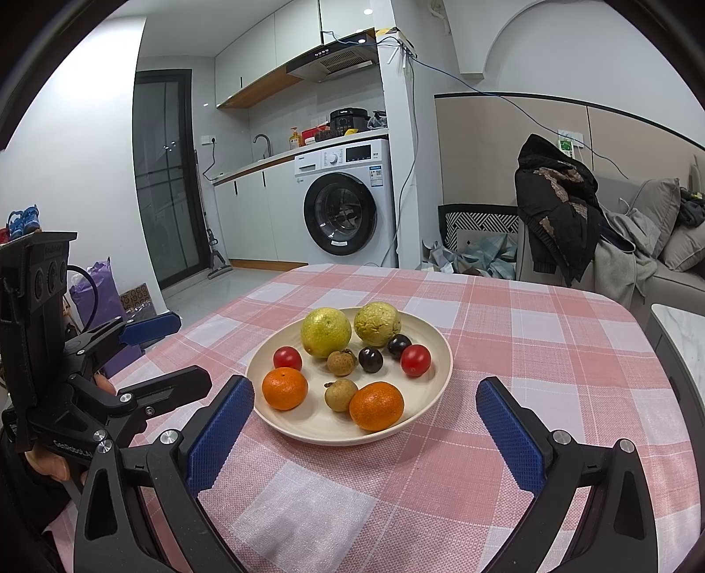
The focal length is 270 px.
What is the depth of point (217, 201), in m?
2.11
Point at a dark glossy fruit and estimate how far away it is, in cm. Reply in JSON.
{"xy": [370, 359], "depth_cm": 25.2}
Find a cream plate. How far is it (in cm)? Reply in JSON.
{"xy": [312, 422], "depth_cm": 20.7}
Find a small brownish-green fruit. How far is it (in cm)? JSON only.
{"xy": [341, 390], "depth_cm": 20.7}
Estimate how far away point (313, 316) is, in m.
0.27
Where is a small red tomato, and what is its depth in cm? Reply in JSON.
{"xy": [417, 357], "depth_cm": 23.9}
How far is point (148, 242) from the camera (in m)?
1.68
